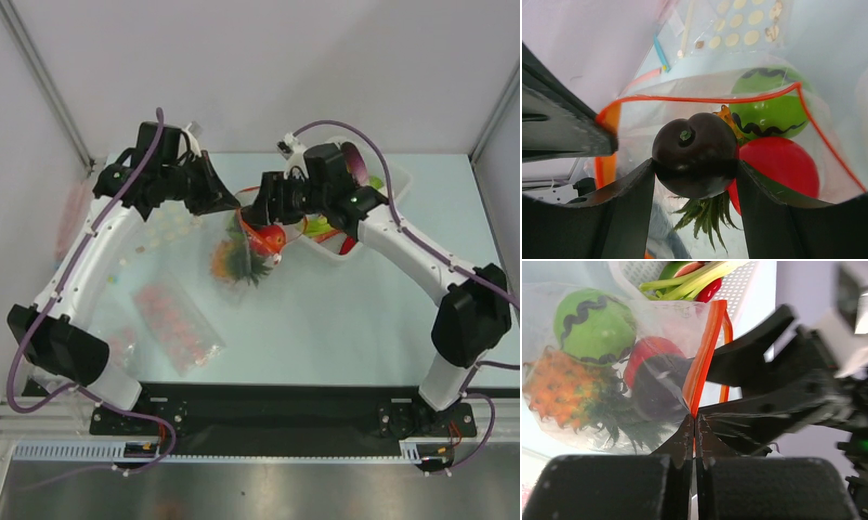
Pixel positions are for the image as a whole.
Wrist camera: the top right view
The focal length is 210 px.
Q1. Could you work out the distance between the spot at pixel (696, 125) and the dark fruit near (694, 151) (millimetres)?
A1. about 17 millimetres

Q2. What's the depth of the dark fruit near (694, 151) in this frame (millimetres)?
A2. about 125 millimetres

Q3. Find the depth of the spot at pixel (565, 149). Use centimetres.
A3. about 11.8 centimetres

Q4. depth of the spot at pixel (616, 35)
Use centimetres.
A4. about 58.8 centimetres

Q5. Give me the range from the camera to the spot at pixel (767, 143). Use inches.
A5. about 7.4 inches

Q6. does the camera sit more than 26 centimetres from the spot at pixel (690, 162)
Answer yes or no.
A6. no

